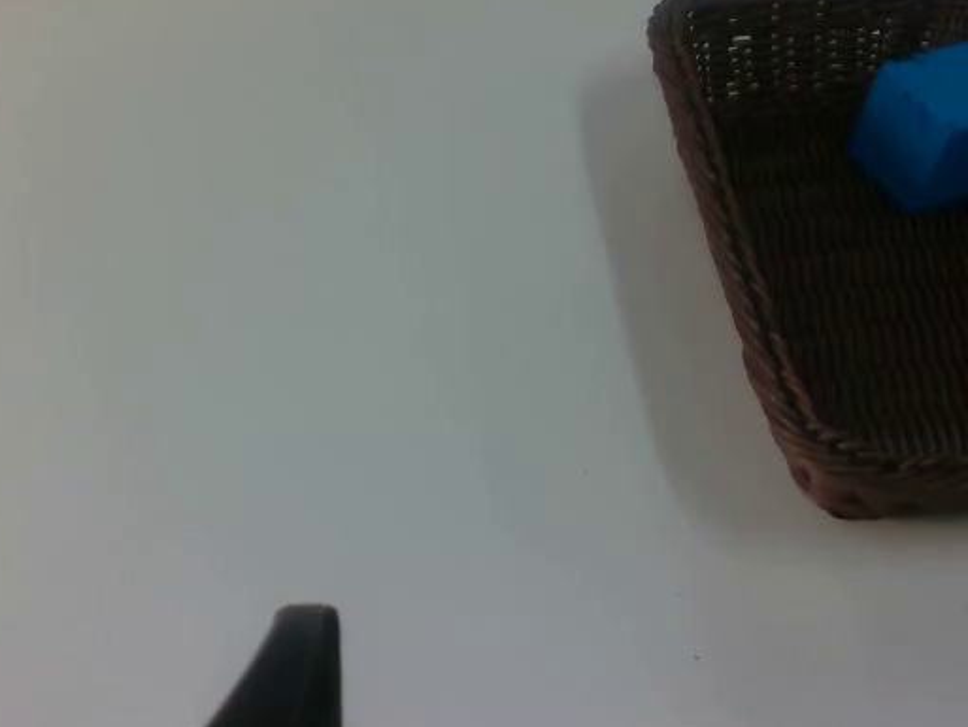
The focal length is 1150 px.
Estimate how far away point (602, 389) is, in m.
0.500
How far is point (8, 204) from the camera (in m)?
0.588
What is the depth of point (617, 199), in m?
0.576
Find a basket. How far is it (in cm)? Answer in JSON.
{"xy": [742, 287], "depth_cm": 44.9}
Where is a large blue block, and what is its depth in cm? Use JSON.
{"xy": [916, 125], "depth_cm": 52.4}
